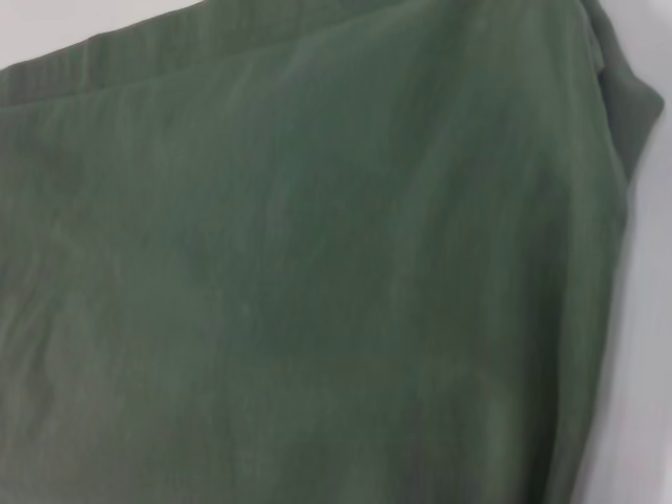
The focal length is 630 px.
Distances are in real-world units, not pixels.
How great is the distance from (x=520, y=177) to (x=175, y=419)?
0.161 m

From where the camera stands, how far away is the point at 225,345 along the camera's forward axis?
251mm

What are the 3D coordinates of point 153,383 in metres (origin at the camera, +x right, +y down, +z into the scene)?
(-0.078, 0.054, 0.264)

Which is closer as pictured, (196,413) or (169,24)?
(196,413)

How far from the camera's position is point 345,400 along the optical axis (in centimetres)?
22.0

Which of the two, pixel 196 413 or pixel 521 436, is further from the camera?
pixel 196 413

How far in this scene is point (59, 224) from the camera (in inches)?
12.67

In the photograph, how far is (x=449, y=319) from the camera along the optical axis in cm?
20.9

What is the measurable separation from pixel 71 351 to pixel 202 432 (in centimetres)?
8.7

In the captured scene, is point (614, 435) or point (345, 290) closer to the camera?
point (614, 435)

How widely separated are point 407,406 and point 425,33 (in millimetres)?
139

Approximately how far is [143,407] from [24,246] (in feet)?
0.410

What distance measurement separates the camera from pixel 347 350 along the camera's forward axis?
8.86 inches

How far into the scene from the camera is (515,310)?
200 mm

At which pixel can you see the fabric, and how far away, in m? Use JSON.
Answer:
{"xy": [306, 273], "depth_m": 0.242}

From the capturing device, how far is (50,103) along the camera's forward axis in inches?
13.87

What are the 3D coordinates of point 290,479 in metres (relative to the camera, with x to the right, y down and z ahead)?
(-0.018, 0.079, 0.224)

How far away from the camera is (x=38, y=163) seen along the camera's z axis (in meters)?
0.344
